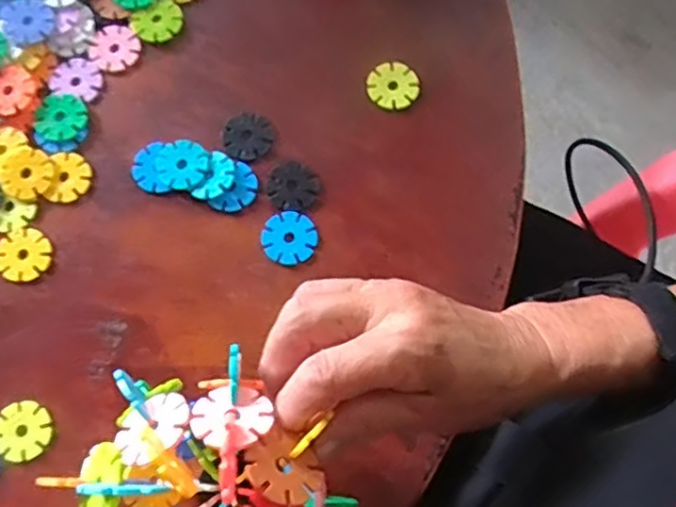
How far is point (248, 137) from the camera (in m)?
0.386
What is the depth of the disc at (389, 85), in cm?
40.0
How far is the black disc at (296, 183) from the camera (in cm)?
37.9
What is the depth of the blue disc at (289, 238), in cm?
37.1
